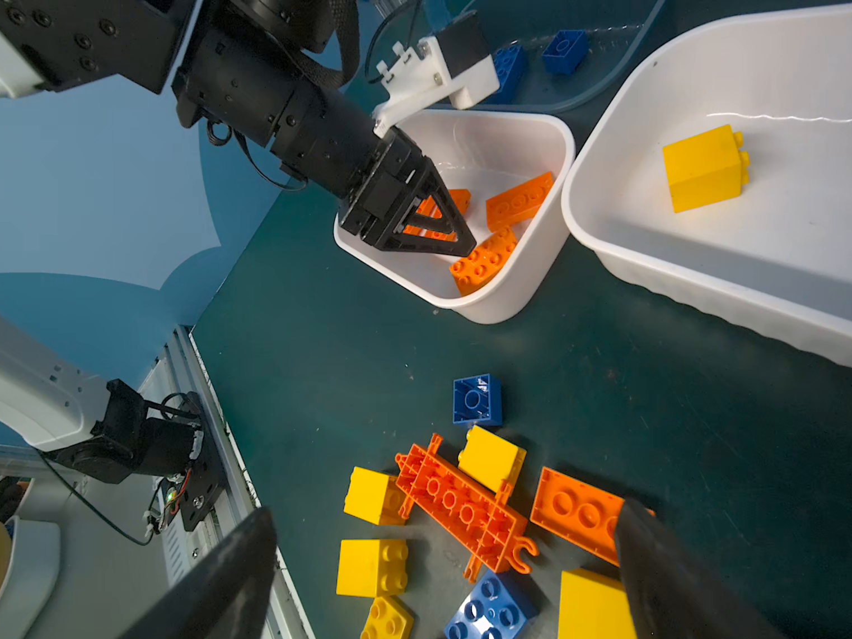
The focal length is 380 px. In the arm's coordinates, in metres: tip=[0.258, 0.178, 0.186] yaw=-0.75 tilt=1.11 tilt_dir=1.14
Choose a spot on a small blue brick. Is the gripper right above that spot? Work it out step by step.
Small blue brick: at (477, 393)
Where the gripper would land: (589, 539)
Error right in the picture ≈ -0.060 m
Error up in the picture ≈ 0.091 m
Picture right, in the arm's axes = (cos(yaw), sin(yaw)) = (cos(-0.75), sin(-0.75)) = (0.732, -0.682)
Picture up, in the arm's axes = (-sin(yaw), cos(yaw)) = (0.682, 0.732)
Move = error right × picture right + error up × picture up = -0.060 × (0.732, -0.682) + 0.091 × (0.682, 0.732) = (0.018, 0.108) m
Target = tip + move = (0.258, 0.178) + (0.018, 0.108) = (0.276, 0.286) m
Length of the move = √(0.018² + 0.108²) = 0.109 m
Lined up (within 0.02 m)? 0.109 ≥ 0.02, so no
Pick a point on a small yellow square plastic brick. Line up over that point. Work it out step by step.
Small yellow square plastic brick: at (708, 162)
Where the gripper would land: (589, 539)
Error right in the picture ≈ 0.122 m
Error up in the picture ≈ 0.194 m
Picture right, in the arm's axes = (cos(yaw), sin(yaw)) = (cos(-0.75), sin(-0.75)) = (0.732, -0.682)
Picture up, in the arm's axes = (-sin(yaw), cos(yaw)) = (0.682, 0.732)
Move = error right × picture right + error up × picture up = 0.122 × (0.732, -0.682) + 0.194 × (0.682, 0.732) = (0.222, 0.059) m
Target = tip + move = (0.258, 0.178) + (0.222, 0.059) = (0.480, 0.237) m
Length of the move = √(0.222² + 0.059²) = 0.230 m
Lined up to begin with (within 0.02 m)? 0.230 ≥ 0.02, so no
